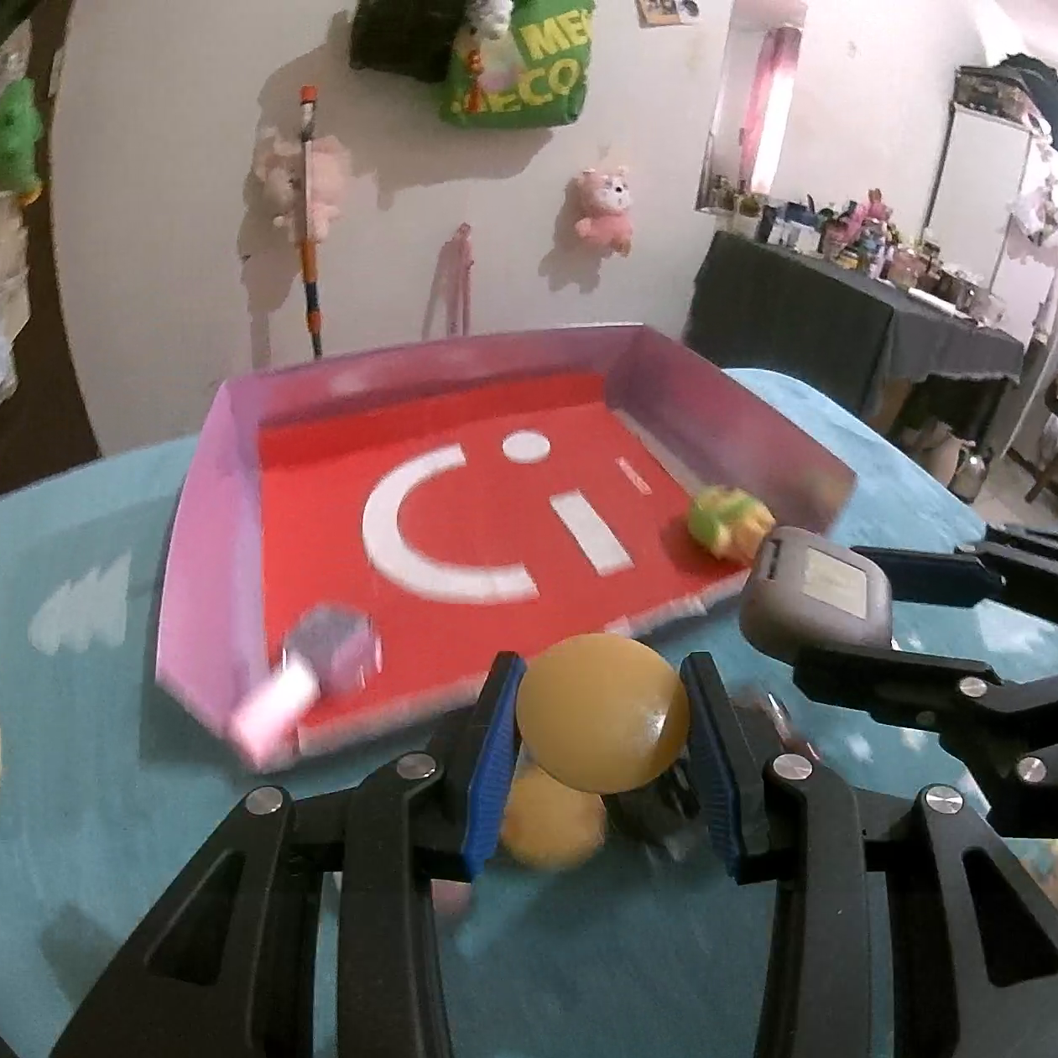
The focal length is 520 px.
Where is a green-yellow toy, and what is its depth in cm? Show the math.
Location: (728, 520)
Endpoints: (709, 552), (745, 493)
Apparent size = √((745 − 709)² + (552 − 493)²) = 69 px
Real size ≈ 3.7 cm
Depth = focal length × real size / apparent size = 520 × 3.7 / 69 = 27.9 cm
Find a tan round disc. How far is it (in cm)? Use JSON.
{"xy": [602, 710], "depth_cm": 10.3}
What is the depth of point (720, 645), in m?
0.24
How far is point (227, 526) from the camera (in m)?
0.22
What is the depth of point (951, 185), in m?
1.50
